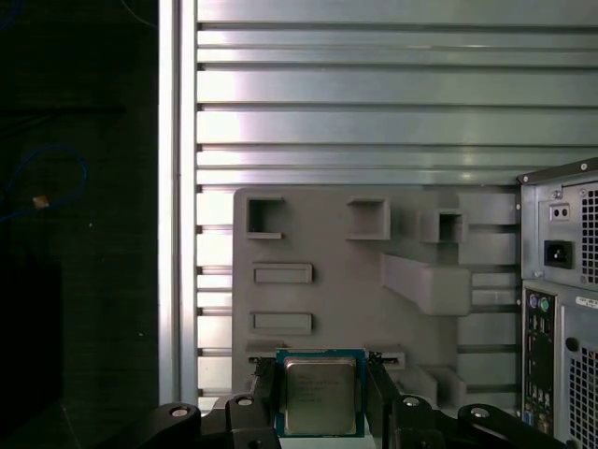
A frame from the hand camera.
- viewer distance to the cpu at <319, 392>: 15 cm.
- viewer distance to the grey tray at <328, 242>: 35 cm.
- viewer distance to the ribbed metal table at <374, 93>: 36 cm.
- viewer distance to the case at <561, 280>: 32 cm.
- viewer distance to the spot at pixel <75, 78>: 120 cm.
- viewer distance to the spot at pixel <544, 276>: 34 cm.
